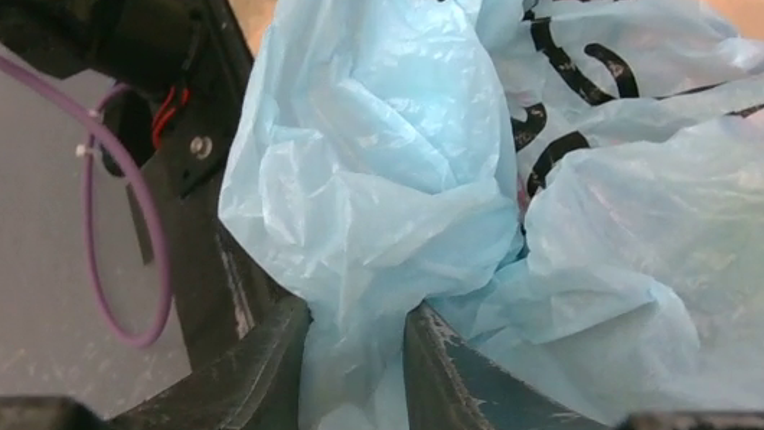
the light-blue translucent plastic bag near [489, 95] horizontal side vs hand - Right.
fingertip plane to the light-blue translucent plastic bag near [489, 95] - 1.1 inches.
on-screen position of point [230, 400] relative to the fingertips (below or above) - Below.
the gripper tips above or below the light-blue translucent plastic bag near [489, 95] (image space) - Below.
